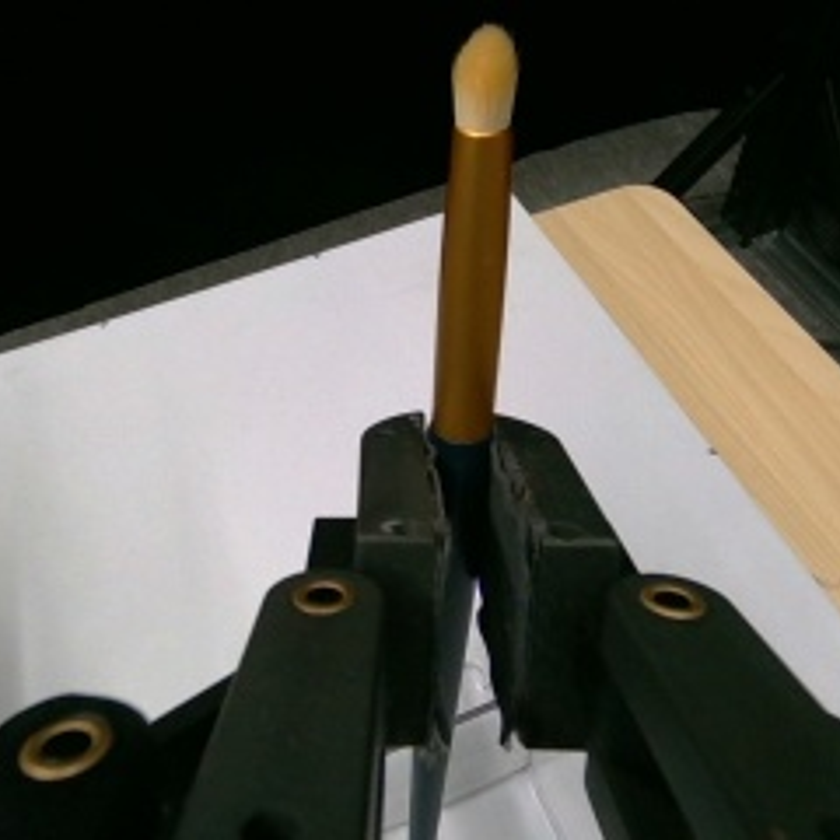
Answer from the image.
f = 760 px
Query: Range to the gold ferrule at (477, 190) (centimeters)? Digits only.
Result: 8.1
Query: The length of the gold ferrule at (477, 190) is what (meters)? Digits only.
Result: 0.035
